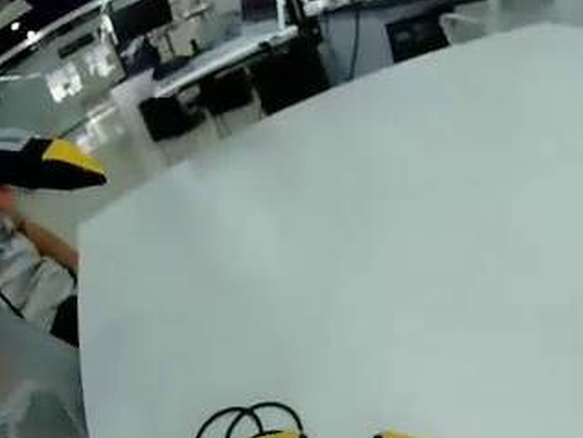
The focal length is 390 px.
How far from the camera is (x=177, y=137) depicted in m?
3.73

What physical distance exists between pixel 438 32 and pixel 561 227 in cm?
203.4

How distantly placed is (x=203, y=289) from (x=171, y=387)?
3.47 inches

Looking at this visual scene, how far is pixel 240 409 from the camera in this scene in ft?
0.64

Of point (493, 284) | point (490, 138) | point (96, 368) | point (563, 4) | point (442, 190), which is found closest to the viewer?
point (493, 284)

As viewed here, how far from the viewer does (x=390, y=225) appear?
0.948 ft

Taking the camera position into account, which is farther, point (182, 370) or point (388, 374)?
point (182, 370)

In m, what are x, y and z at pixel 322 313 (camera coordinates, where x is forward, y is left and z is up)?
(0.238, -0.019, -0.059)

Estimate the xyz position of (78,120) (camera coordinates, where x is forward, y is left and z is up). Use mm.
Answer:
(4512, 2857, 1320)

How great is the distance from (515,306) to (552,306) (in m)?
0.02

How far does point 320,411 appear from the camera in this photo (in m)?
0.18

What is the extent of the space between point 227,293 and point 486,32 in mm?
1578

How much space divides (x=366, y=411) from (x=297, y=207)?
21.1 centimetres

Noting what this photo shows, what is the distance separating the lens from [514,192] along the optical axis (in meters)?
0.27

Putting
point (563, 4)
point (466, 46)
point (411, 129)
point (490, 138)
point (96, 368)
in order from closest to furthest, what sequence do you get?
1. point (96, 368)
2. point (490, 138)
3. point (411, 129)
4. point (466, 46)
5. point (563, 4)

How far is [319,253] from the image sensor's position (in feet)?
0.95

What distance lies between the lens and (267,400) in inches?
7.76

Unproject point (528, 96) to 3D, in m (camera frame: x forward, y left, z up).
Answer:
(0.417, -0.300, 0.164)

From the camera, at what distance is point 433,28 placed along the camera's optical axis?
72.86 inches

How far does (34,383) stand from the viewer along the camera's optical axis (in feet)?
0.78

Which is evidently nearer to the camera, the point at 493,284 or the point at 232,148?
the point at 493,284

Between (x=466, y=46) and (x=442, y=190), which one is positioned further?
(x=466, y=46)
